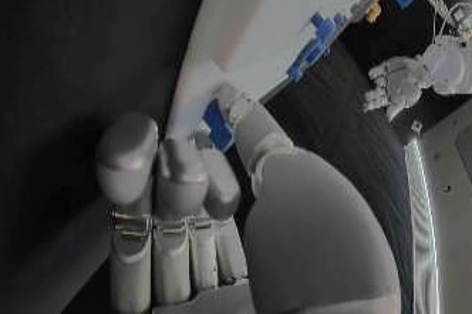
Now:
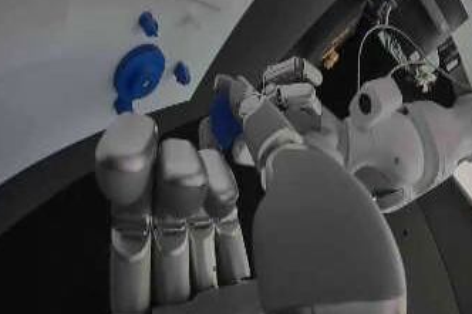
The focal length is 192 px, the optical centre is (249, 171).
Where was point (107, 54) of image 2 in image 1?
[311, 35]
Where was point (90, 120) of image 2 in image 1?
[274, 81]
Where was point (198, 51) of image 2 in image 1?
hidden
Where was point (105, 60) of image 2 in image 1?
[308, 38]
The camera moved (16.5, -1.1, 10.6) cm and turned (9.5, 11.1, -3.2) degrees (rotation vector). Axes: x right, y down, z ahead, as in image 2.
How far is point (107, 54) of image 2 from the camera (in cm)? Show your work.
Match in image 1: (311, 35)
Lens distortion: too large to triangulate
Estimated depth ≈ 13.1 cm
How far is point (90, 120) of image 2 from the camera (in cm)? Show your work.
Match in image 1: (274, 81)
Lens distortion: too large to triangulate
Estimated depth ≈ 16.8 cm
